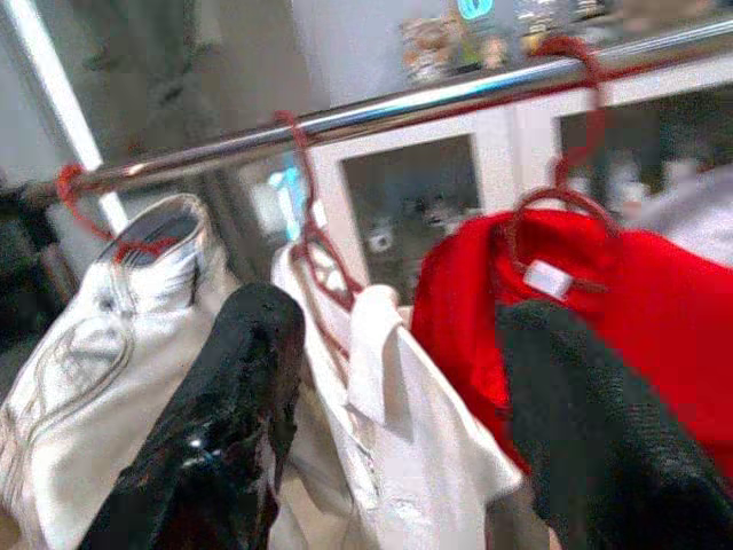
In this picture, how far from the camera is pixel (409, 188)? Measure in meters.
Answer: That's 0.911 m.
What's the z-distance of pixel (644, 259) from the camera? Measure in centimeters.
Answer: Its depth is about 23.0 cm.
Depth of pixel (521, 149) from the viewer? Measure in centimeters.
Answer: 72.8 cm, roughly.
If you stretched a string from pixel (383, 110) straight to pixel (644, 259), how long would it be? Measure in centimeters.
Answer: Somewhere around 15.5 cm.
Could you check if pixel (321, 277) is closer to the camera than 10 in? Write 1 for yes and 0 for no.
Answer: 0
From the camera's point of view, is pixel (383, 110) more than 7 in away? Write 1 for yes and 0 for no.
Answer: 1
